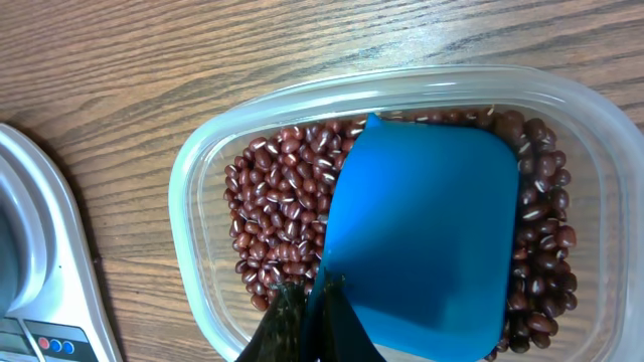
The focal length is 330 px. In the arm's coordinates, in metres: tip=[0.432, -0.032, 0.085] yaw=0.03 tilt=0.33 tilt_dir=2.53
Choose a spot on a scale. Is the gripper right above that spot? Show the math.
Scale: pixel (54, 326)
Where the gripper would land: (364, 204)
Gap right in the picture ≈ -0.241 m
Gap up in the picture ≈ -0.118 m
Picture right, in the arm's axes = (cos(yaw), sin(yaw)) = (cos(0.03), sin(0.03)) = (1.000, 0.030)
Picture up, in the arm's axes = (-sin(yaw), cos(yaw)) = (-0.030, 1.000)
Move = gap right × picture right + gap up × picture up = -0.241 × (1.000, 0.030) + (-0.118) × (-0.030, 1.000) = (-0.237, -0.125) m
Target = tip + move = (0.432, -0.032) + (-0.237, -0.125) = (0.195, -0.157) m
Distance to move = √((-0.237)² + (-0.125)²) = 0.268 m
Lined up (within 0.02 m)? 0.268 ≥ 0.02, so no
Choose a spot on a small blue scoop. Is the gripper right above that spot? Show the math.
Small blue scoop: pixel (419, 245)
Where the gripper would land: (364, 204)
Gap right in the picture ≈ 0.027 m
Gap up in the picture ≈ 0.013 m (measured parallel to the ground, though from here the point appears below the landing spot)
Picture right, in the arm's axes = (cos(yaw), sin(yaw)) = (cos(0.03), sin(0.03)) = (1.000, 0.030)
Picture up, in the arm's axes = (-sin(yaw), cos(yaw)) = (-0.030, 1.000)
Move = gap right × picture right + gap up × picture up = 0.027 × (1.000, 0.030) + 0.013 × (-0.030, 1.000) = (0.027, 0.014) m
Target = tip + move = (0.432, -0.032) + (0.027, 0.014) = (0.459, -0.018) m
Distance to move = √(0.027² + 0.014²) = 0.030 m
Lined up (within 0.02 m)? 0.030 ≥ 0.02, so no
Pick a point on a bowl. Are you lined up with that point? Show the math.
Bowl: pixel (600, 141)
Where the gripper would land: (364, 204)
Gap right in the picture ≈ 0.072 m
Gap up in the picture ≈ 0.046 m
Picture right, in the arm's axes = (cos(yaw), sin(yaw)) = (cos(0.03), sin(0.03)) = (1.000, 0.030)
Picture up, in the arm's axes = (-sin(yaw), cos(yaw)) = (-0.030, 1.000)
Move = gap right × picture right + gap up × picture up = 0.072 × (1.000, 0.030) + 0.046 × (-0.030, 1.000) = (0.071, 0.048) m
Target = tip + move = (0.432, -0.032) + (0.071, 0.048) = (0.503, 0.016) m
Distance to move = √(0.071² + 0.048²) = 0.086 m
Lined up (within 0.02 m)? 0.086 ≥ 0.02, so no
